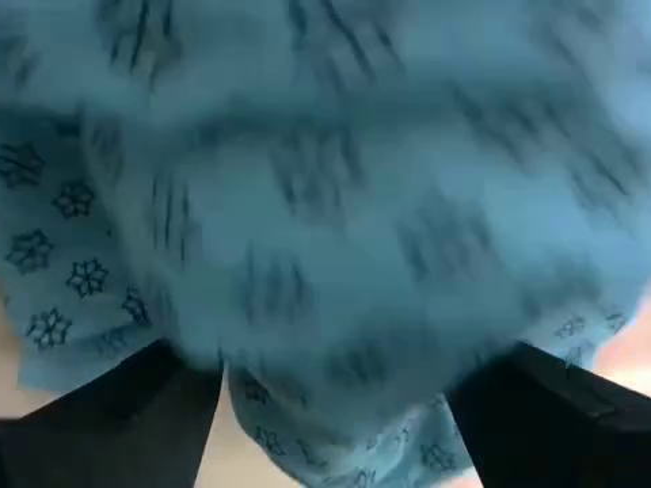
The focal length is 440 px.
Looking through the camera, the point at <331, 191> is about 0.074m away.
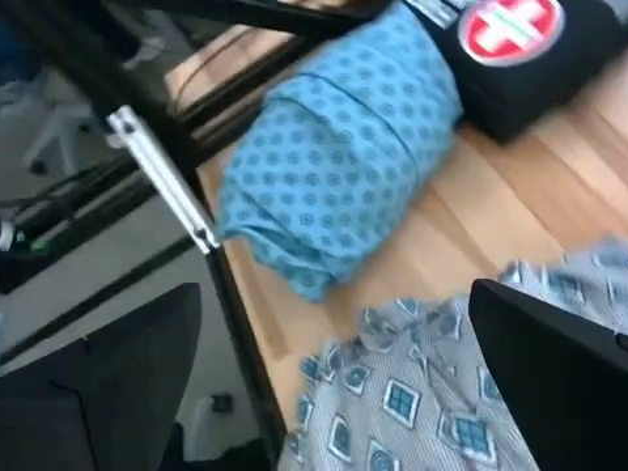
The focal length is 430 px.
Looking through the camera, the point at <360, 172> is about 0.287m away.
